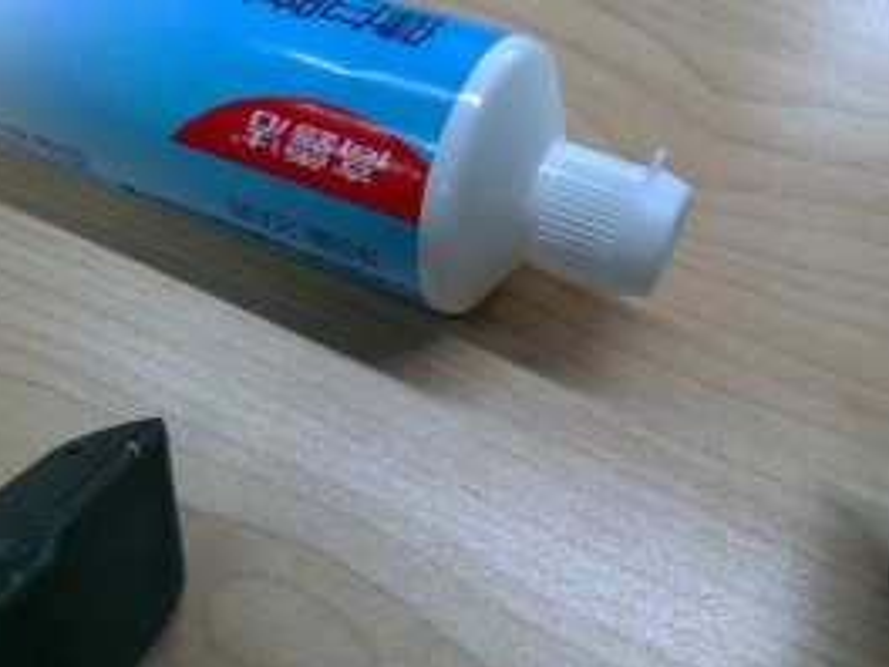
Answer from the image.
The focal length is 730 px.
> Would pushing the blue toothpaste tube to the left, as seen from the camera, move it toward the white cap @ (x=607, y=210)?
no
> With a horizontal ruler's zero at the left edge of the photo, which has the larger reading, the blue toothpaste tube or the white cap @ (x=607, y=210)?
the white cap
